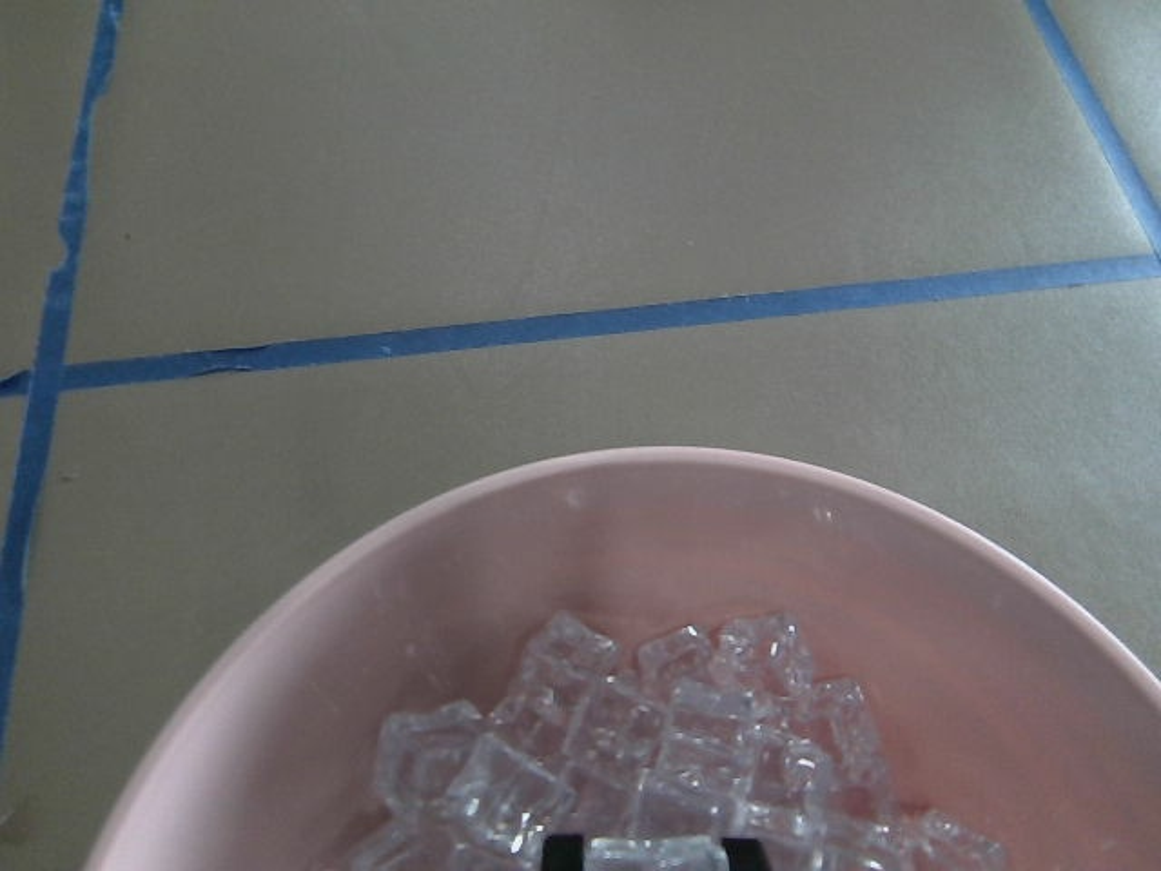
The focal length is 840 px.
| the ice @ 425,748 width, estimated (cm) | 2.0 |
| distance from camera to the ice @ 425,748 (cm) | 19.6 |
